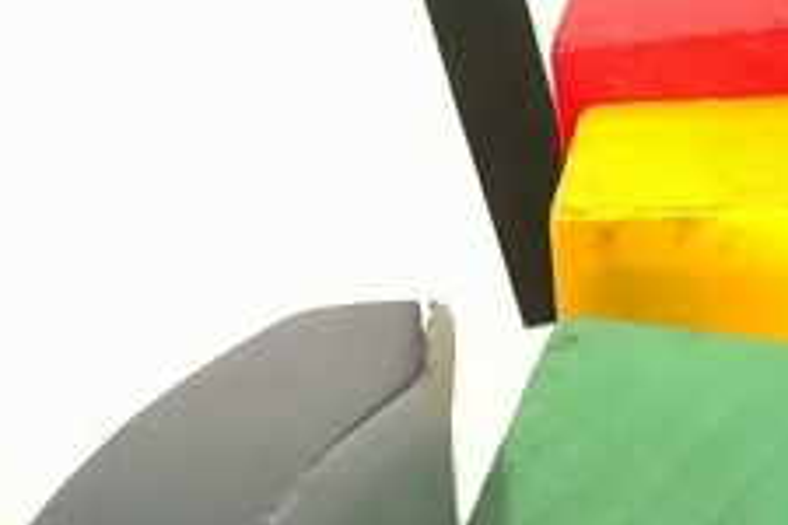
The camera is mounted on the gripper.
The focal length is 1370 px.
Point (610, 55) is 0.04 metres above the table.
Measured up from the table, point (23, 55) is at 0.00 metres.
